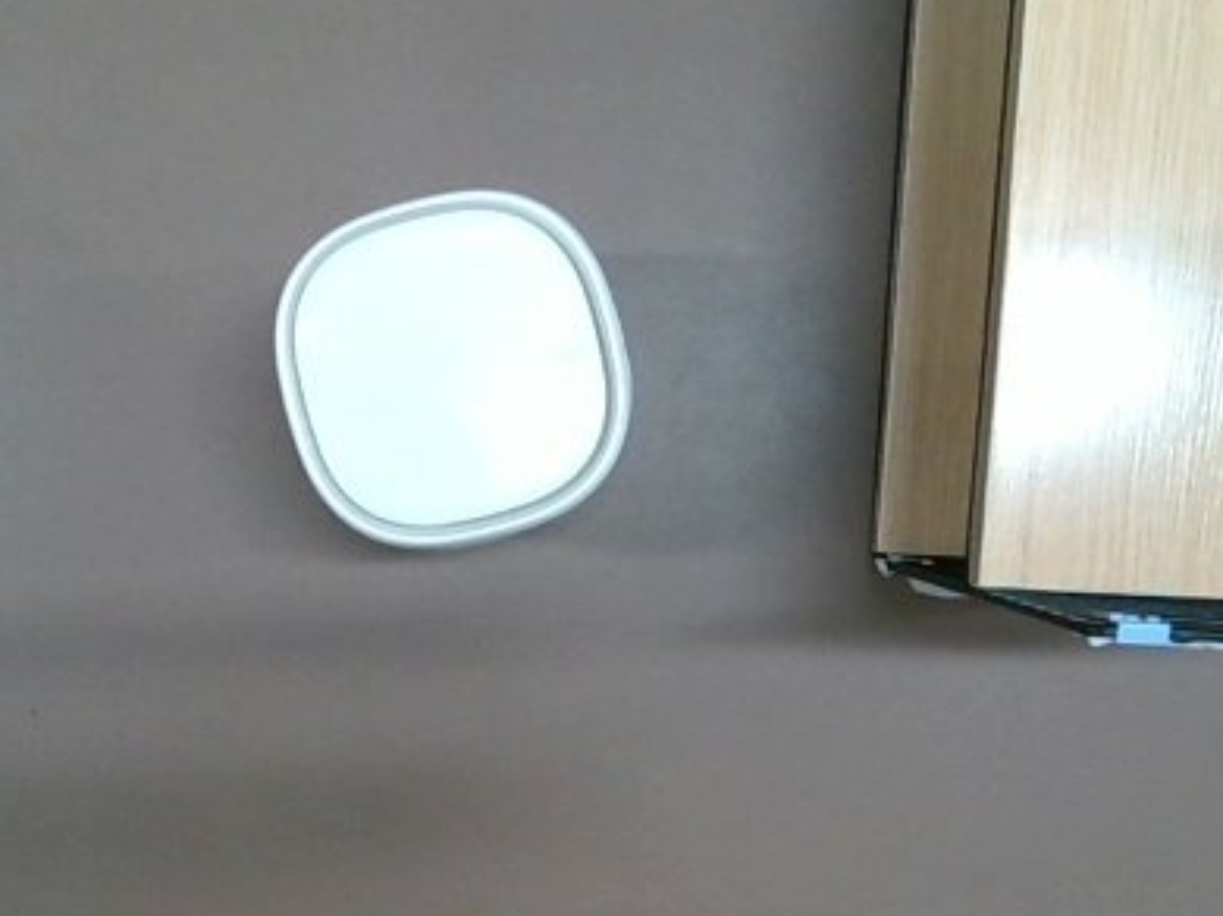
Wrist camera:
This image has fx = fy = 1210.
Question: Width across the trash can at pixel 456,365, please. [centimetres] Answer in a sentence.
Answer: From the image, the width of the trash can at pixel 456,365 is estimated at 13.1 centimetres.

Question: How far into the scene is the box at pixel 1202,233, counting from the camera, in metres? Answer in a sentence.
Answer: The range from the camera to the box at pixel 1202,233 is 0.420 metres.

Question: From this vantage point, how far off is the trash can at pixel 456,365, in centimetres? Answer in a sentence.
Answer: The range from the camera to the trash can at pixel 456,365 is 45.9 centimetres.

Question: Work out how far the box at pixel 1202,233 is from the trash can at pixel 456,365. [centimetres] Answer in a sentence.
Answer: The vector from the box at pixel 1202,233 to the trash can at pixel 456,365 has a length of 27.0 centimetres.

